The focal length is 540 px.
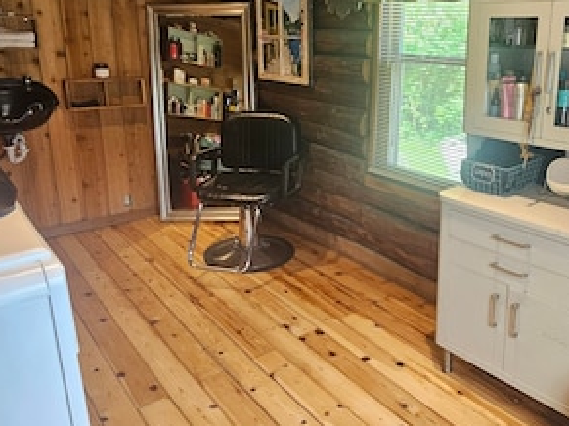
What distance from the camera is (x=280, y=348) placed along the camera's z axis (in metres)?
2.58

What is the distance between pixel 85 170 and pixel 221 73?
119cm

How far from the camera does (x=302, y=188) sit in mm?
3762

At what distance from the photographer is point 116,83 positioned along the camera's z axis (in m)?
4.00

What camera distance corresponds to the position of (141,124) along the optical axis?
4176 mm

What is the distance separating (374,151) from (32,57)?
231 centimetres

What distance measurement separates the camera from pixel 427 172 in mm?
2823

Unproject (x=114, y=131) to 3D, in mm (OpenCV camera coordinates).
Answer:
(-1191, -600, 4093)

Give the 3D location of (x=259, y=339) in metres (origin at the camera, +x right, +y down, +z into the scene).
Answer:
(-0.10, 0.60, 2.67)

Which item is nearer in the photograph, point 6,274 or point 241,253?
point 6,274

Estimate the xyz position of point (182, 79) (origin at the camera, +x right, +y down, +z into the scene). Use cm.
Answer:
(-72, -100, 409)

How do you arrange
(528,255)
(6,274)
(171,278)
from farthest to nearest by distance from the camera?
1. (171,278)
2. (528,255)
3. (6,274)

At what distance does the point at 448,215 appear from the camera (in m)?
2.09

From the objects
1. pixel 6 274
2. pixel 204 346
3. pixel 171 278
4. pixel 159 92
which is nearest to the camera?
pixel 6 274

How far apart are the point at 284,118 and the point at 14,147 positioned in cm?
172

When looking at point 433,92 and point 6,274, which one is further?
point 433,92

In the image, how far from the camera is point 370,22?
2.87 meters

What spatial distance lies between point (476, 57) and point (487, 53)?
48 millimetres

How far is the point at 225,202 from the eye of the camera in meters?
3.14

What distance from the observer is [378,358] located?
8.05 feet

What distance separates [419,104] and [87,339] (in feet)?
6.64

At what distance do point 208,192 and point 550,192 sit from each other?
1.92 metres
